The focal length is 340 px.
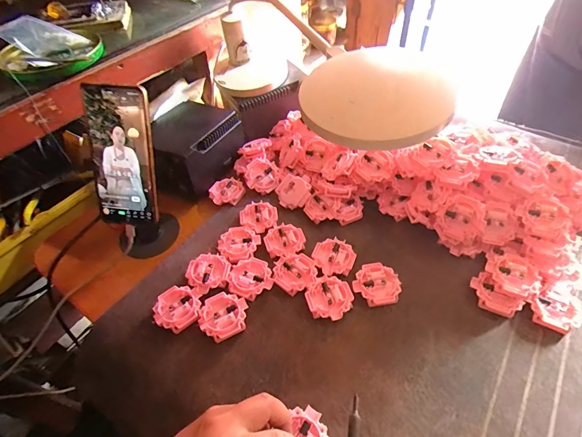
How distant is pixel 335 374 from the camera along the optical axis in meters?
0.352

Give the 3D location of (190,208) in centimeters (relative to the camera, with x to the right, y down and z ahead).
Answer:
(-15.2, -1.5, 52.0)

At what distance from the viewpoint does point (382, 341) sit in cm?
37.2

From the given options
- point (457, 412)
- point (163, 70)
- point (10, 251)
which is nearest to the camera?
point (457, 412)

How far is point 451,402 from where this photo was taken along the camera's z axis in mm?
333

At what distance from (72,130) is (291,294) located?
0.389m

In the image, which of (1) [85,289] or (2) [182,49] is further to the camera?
(2) [182,49]

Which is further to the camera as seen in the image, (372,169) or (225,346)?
(372,169)

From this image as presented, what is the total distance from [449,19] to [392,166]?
1.039 metres

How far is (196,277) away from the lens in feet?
1.377

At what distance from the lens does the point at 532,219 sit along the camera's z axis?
407 millimetres

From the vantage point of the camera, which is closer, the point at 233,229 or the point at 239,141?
the point at 233,229

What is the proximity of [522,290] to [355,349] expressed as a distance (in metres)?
0.198

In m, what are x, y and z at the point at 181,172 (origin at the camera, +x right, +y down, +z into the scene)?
(-0.169, -0.071, 0.529)

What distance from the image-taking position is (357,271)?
42.0 cm

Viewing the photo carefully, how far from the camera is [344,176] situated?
1.568 feet

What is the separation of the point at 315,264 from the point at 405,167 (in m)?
0.178

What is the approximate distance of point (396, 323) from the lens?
0.383 metres

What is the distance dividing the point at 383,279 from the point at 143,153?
0.317 metres

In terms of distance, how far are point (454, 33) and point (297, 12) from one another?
75.4cm

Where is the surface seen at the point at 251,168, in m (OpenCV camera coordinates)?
(-0.060, -0.076, 0.520)

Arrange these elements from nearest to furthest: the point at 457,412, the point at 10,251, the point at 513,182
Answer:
the point at 457,412 < the point at 513,182 < the point at 10,251

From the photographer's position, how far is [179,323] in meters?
0.382
